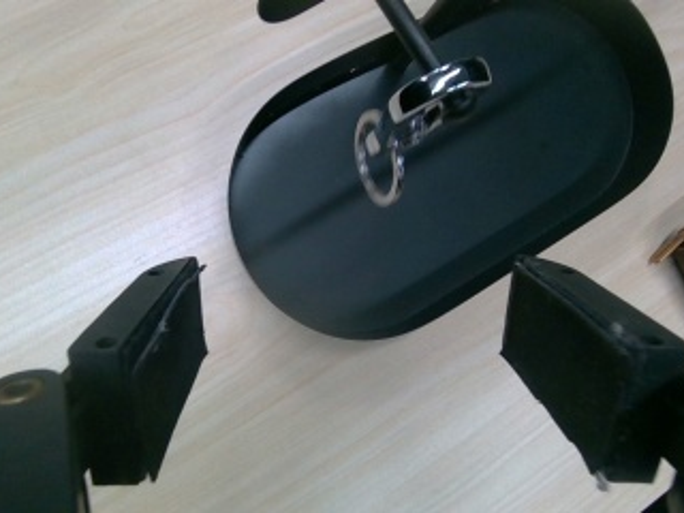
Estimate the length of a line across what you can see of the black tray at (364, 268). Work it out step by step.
True size ≈ 29.5 cm
Opposite edges: (244, 264), (654, 42)
Size in pixels = √((654 - 244)² + (264 - 42)²) = 466 px
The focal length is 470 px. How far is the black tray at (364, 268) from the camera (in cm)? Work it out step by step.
Depth = focal length × true size / size in pixels = 470 × 29.5 / 466 = 29.8 cm
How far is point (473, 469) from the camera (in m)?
0.284
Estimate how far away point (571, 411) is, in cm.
8.1
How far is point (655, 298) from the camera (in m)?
0.313
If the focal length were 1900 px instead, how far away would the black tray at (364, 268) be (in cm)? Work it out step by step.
Depth = focal length × true size / size in pixels = 1900 × 29.5 / 466 = 120.3 cm
